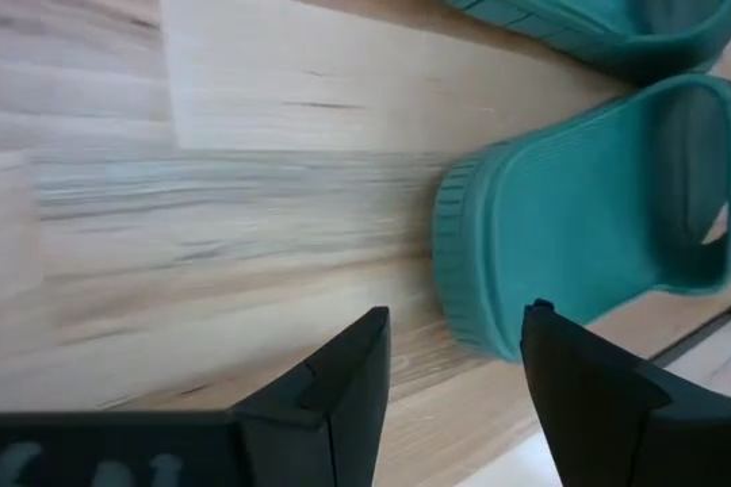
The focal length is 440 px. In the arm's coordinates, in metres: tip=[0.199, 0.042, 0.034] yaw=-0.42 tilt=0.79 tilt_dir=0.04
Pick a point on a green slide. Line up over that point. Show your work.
Green slide: at (578, 210)
Where the gripper would land: (354, 304)
Error right in the picture ≈ 0.094 m
Error up in the picture ≈ 0.032 m
Picture right, in the arm's axes = (cos(yaw), sin(yaw)) = (cos(-0.42), sin(-0.42)) = (0.913, -0.408)
Picture up, in the arm's axes = (-sin(yaw), cos(yaw)) = (0.408, 0.913)
Move = error right * picture right + error up * picture up = 0.094 * (0.913, -0.408) + 0.032 * (0.408, 0.913) = (0.099, -0.009) m
Target = tip + move = (0.199, 0.042) + (0.099, -0.009) = (0.298, 0.033) m
Distance to move = sqrt(0.099^2 + (-0.009)^2) = 0.099 m
Lined up to begin with (within 0.02 m)? 0.099 >= 0.02, so no
